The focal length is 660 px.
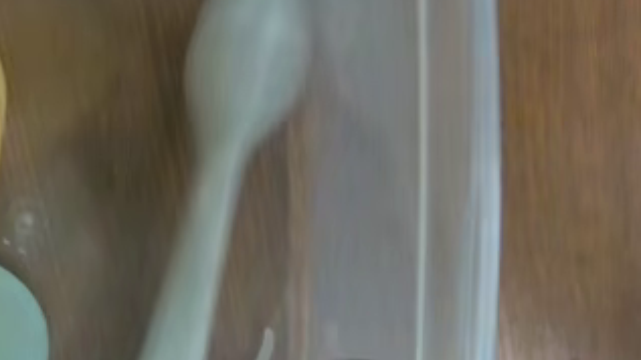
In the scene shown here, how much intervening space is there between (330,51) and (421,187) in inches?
2.18

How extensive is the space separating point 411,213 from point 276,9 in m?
0.082

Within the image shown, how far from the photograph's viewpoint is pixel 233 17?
0.648ft

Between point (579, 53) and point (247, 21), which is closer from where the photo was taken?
point (247, 21)

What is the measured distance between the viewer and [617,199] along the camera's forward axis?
0.802 ft

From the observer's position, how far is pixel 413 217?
227 millimetres

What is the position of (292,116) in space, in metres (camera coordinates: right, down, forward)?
(-0.009, -0.020, 0.209)

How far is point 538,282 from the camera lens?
245mm

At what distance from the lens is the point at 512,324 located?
0.809 ft

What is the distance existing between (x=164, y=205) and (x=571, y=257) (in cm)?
14.5

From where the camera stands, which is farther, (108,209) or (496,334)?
(496,334)

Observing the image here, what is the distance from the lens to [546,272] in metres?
0.245

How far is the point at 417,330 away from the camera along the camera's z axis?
23.8 centimetres

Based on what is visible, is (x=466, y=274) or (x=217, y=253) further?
(x=466, y=274)

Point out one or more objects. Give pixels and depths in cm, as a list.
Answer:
- pale green spoon [231, 102]: 20.3 cm

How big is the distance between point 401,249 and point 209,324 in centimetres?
7.0

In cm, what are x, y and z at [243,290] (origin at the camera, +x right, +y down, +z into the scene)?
(-2.6, 3.7, 21.9)

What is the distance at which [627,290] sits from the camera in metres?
0.255
